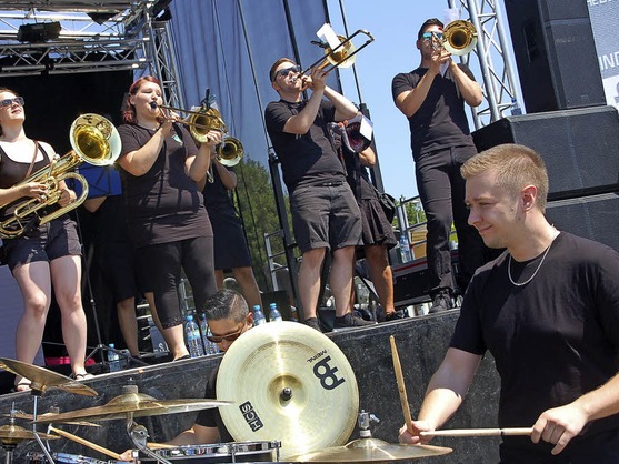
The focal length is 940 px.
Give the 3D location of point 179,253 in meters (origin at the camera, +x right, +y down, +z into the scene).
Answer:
(-0.77, 0.13, 5.57)

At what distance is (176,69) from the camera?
1007cm

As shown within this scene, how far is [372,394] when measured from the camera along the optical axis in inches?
197

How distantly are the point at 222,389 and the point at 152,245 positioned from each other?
171 cm

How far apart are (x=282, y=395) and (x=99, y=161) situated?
2.16 meters

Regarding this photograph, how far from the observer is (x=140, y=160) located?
5533 mm

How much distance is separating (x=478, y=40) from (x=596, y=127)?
125 cm

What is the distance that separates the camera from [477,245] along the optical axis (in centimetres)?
614

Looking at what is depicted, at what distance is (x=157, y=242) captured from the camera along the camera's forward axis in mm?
5487

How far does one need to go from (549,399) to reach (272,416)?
1441 mm

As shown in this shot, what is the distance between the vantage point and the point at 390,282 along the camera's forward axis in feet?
20.9

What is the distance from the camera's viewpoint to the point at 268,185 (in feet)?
34.6

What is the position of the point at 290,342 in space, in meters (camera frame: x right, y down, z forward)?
(-0.08, 0.49, 4.15)

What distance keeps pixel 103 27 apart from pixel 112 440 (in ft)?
21.3

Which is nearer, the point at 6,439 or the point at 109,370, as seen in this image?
the point at 6,439

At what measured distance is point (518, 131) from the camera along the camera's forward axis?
599cm

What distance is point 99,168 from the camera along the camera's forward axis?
24.3ft

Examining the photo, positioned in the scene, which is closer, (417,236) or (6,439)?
(6,439)

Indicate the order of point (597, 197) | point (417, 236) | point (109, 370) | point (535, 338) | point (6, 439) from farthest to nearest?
point (417, 236)
point (109, 370)
point (597, 197)
point (6, 439)
point (535, 338)

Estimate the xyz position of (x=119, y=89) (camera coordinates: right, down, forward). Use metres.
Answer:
(-2.15, -1.61, 10.63)

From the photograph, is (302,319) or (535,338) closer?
(535,338)

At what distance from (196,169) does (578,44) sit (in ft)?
8.96

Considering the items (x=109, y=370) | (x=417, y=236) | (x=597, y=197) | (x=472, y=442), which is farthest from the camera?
(x=417, y=236)
